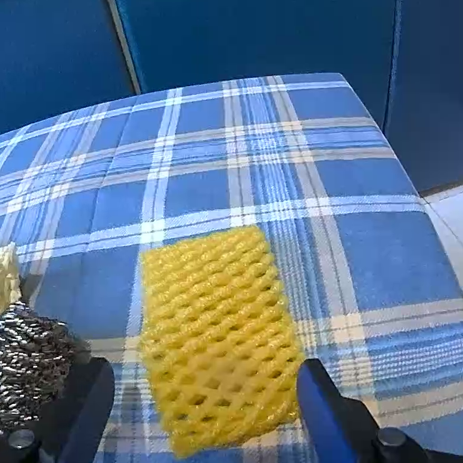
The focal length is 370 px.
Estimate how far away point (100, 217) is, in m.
0.21
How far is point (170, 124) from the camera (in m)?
0.26
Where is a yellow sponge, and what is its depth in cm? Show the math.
Location: (220, 345)
Edge pixels: (143, 361), (291, 319)
Span in the image = sqrt((291 - 143)^2 + (361 - 319)^2) = 154 px
Physical span: about 6.2 cm
Depth = focal length * physical span / span in the image = 370 * 6.2 / 154 = 14.9 cm
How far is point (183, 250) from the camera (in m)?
0.18
